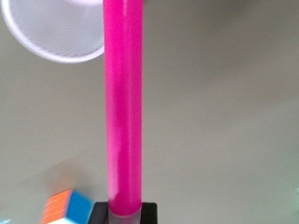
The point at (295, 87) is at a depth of 16 in.
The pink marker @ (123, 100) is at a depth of 5 in.
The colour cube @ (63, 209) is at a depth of 23 in.
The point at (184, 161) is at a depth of 21 in.
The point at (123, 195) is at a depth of 6 in.
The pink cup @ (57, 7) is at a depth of 12 in.
